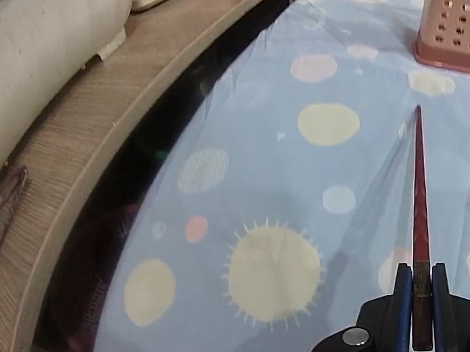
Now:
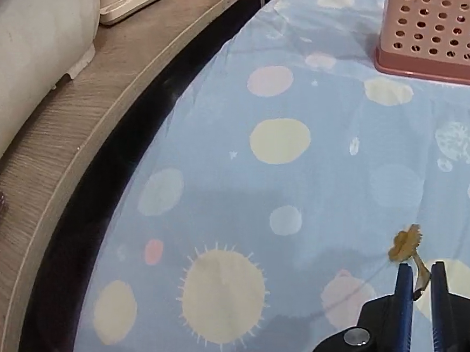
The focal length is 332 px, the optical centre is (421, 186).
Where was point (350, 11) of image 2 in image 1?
[384, 7]
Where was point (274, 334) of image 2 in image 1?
[330, 312]
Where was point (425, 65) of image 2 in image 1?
[465, 59]
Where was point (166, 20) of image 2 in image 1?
[201, 7]
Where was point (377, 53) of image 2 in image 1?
[416, 47]
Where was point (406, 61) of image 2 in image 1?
[447, 54]
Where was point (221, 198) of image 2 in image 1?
[270, 177]
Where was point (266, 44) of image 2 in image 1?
[305, 34]
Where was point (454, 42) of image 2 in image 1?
out of view
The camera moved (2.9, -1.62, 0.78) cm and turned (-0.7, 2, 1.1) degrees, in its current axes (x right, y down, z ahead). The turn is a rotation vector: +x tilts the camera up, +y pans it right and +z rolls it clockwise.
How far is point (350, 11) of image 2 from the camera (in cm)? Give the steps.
Match in image 1: (384, 7)
Lens distortion: too large to triangulate
Estimated depth ≈ 42.9 cm
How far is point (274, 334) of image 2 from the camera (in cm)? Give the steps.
Match in image 1: (330, 312)
Lens distortion: too large to triangulate
Estimated depth ≈ 16.6 cm
